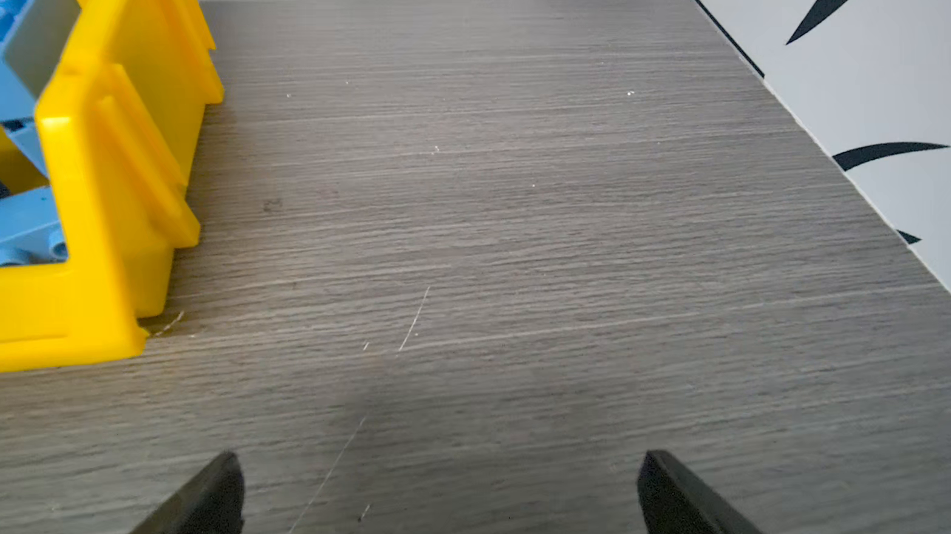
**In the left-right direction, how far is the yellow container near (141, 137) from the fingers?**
107 millimeters left

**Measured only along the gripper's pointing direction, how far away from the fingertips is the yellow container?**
approximately 75 millimeters

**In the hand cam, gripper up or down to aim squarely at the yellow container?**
up

